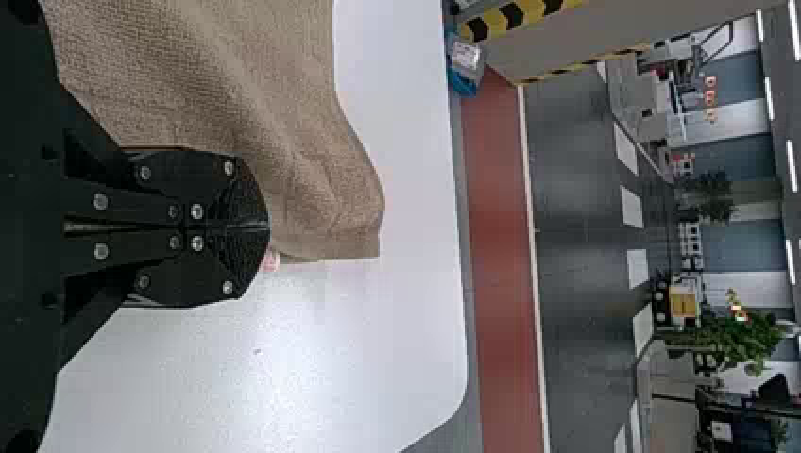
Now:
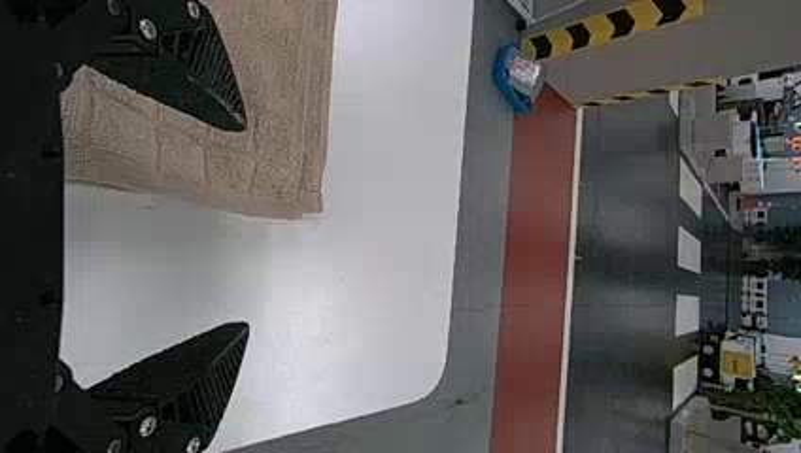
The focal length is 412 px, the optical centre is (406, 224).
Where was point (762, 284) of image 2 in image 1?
[695, 228]
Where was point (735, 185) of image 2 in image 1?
[663, 141]
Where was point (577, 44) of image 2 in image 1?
[512, 23]
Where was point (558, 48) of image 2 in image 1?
[494, 29]
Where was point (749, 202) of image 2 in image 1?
[675, 155]
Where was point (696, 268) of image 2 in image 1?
[639, 223]
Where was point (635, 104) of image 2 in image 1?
[569, 76]
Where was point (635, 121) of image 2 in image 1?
[570, 92]
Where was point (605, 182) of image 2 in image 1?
[551, 154]
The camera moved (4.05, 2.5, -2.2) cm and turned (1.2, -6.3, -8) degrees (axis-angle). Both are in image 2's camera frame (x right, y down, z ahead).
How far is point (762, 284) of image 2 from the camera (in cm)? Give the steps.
Same point in image 1: (695, 228)
Lens distortion: small
Without the rotation = (695, 228) rotated by (-1.2, 6.3, 8) degrees = (765, 285)
Parallax in x = 765 − 762 = 3 px, too small to triangulate
Estimated depth ≈ 1087.9 cm
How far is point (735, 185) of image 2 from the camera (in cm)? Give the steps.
Same point in image 1: (663, 141)
Lens distortion: small
Without the rotation = (663, 141) rotated by (-1.2, 6.3, 8) degrees = (739, 186)
Parallax in x = 739 − 735 = 4 px, too small to triangulate
Estimated depth ≈ 961.2 cm
